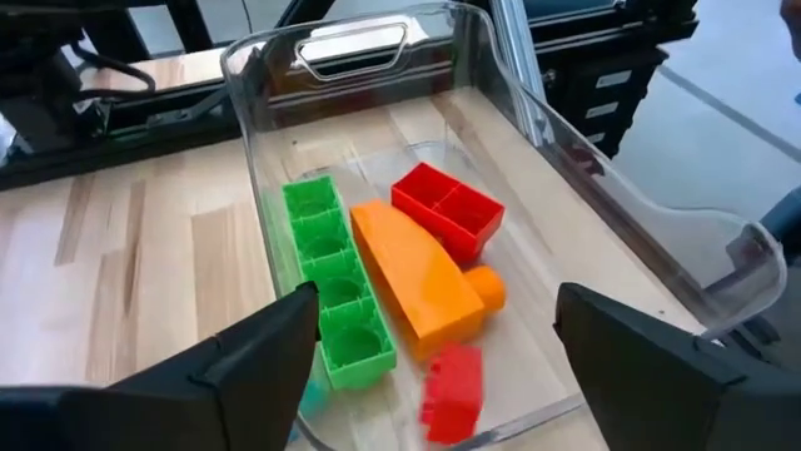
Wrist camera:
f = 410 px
Q1. To grab the long green brick @ x=328, y=282 from the side while staying clear of the small red brick @ x=451, y=391, approach from its right or left side, camera's view?
A1. left

Q2. When the long green brick @ x=328, y=282 is pulled away from the small red brick @ x=451, y=391, which side of the long green brick @ x=328, y=282 goes first, left or right?
A2. left

Q3. Using the usual image convention with the origin at the top-left corner, which has a greater row index: the hollow red brick @ x=448, y=211 or the small red brick @ x=451, y=391?
A3. the small red brick

Q4. If paint floods the photo upward from the bottom, does the small red brick @ x=451, y=391 stay clear of it longer than the long green brick @ x=328, y=282?
A4. no

